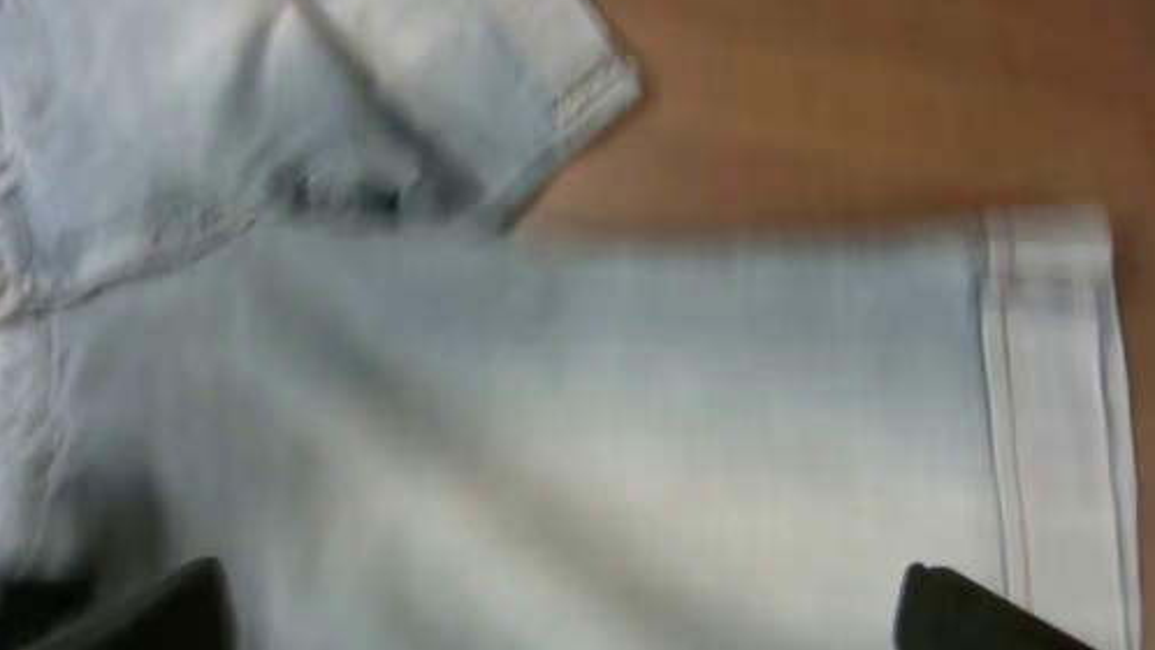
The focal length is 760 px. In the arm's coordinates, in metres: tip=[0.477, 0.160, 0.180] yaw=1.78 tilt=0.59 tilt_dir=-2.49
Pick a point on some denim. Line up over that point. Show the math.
Denim: at (567, 474)
Spot straight below the gripper: (726, 467)
Error right in the picture ≈ -0.061 m
Error up in the picture ≈ -0.004 m
Picture right, in the arm's axes = (cos(yaw), sin(yaw)) = (cos(1.78), sin(1.78)) = (-0.208, 0.978)
Picture up, in the arm's axes = (-sin(yaw), cos(yaw)) = (-0.978, -0.208)
Move = error right · picture right + error up · picture up = -0.061 · (-0.208, 0.978) + (-0.004) · (-0.978, -0.208) = (0.017, -0.059) m
Target = tip + move = (0.477, 0.160) + (0.017, -0.059) = (0.494, 0.101) m
Distance to move = √(0.017² + (-0.059)²) = 0.061 m
Lined up already (within 0.02 m)? 0.061 ≥ 0.02, so no
